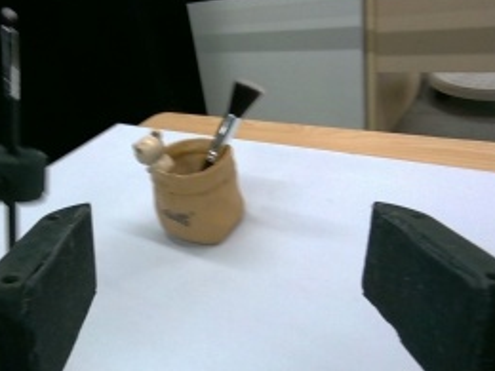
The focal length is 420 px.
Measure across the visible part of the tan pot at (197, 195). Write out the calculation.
True span ≈ 10.0 cm
Edge pixels: (191, 139), (204, 243)
Span in pixels = √((204 − 191)² + (243 − 139)²) = 105 px
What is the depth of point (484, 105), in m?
1.683
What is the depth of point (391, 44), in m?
1.350
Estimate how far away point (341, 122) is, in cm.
158.1
